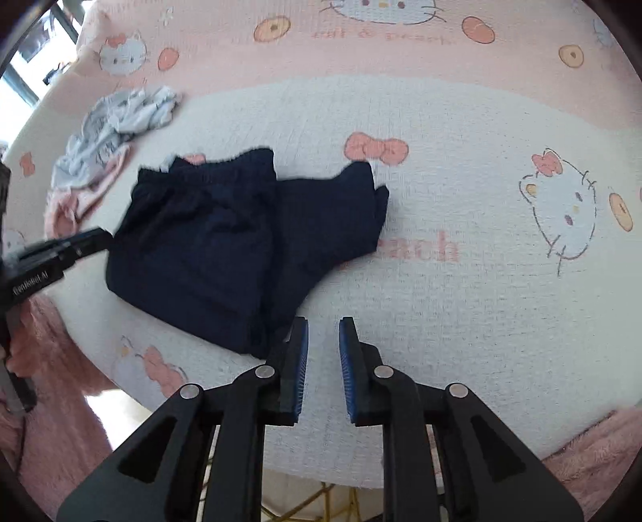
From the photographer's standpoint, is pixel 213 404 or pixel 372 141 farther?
pixel 372 141

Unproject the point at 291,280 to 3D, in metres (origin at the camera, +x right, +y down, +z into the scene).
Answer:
(-0.019, 0.010, 0.168)

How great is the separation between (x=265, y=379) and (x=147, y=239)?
0.621 ft

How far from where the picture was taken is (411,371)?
0.145m

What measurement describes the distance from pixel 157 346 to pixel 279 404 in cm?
17.8

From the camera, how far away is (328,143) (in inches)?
8.51

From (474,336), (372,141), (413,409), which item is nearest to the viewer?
(413,409)

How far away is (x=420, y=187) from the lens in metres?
0.186

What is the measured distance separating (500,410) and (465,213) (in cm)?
15.7

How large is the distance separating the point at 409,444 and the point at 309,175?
0.665ft

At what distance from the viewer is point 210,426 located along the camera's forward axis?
6.5cm

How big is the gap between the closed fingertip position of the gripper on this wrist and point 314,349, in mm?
38

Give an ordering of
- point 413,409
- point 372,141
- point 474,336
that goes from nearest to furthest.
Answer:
point 413,409 < point 474,336 < point 372,141

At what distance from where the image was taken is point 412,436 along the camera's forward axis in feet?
0.165

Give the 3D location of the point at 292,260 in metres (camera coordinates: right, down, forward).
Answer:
(-0.019, -0.003, 0.170)

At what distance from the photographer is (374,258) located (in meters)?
0.175

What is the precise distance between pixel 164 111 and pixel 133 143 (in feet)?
0.276

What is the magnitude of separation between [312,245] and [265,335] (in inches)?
2.75

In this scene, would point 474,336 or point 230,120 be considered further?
point 230,120

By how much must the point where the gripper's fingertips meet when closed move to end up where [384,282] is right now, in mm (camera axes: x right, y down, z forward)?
(44, -25, 40)

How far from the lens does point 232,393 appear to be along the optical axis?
68 millimetres

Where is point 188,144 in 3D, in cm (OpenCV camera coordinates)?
(-17.2, -15.9, 26.4)

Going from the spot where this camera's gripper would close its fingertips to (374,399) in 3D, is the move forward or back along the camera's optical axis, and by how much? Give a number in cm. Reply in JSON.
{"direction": "back", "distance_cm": 5.8}

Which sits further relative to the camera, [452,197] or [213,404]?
[452,197]

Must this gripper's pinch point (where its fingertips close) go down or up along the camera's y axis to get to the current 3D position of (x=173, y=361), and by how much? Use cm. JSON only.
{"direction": "down", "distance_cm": 4.7}

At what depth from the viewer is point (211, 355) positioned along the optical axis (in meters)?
0.171

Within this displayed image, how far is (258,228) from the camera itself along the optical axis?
173 millimetres
